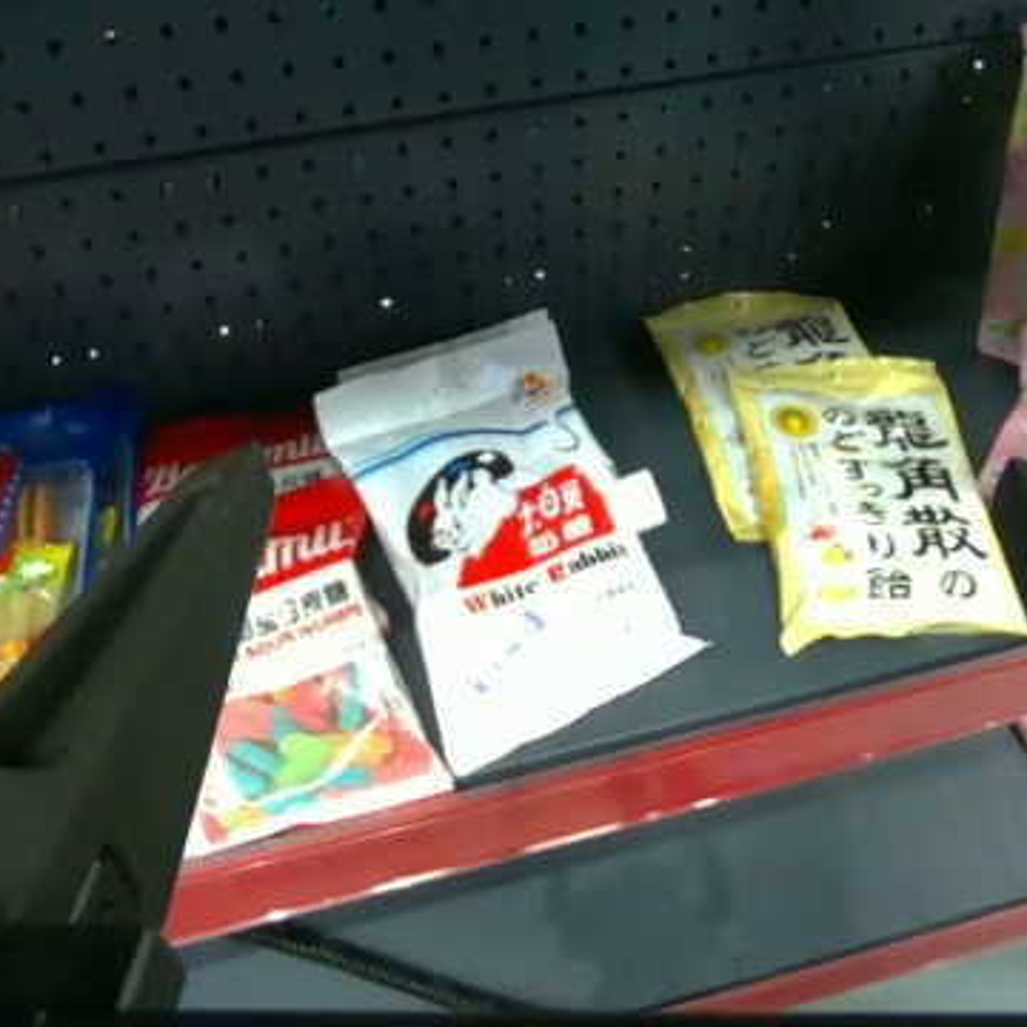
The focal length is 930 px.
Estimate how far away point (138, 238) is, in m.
0.496
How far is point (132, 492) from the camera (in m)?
0.532
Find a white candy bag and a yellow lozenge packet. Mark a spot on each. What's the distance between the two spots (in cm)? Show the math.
White candy bag: pixel (460, 440), depth ~ 50.0 cm
Yellow lozenge packet: pixel (891, 566), depth ~ 48.6 cm
Difference across the image ~ 23.6 cm
Depth difference = 50.0 - 48.6 = 1.4 cm
Straight-line distance = sqrt(difference across the image**2 + depth difference**2) = sqrt(23.6**2 + 1.4**2) = 23.6 cm
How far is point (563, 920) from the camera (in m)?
0.782
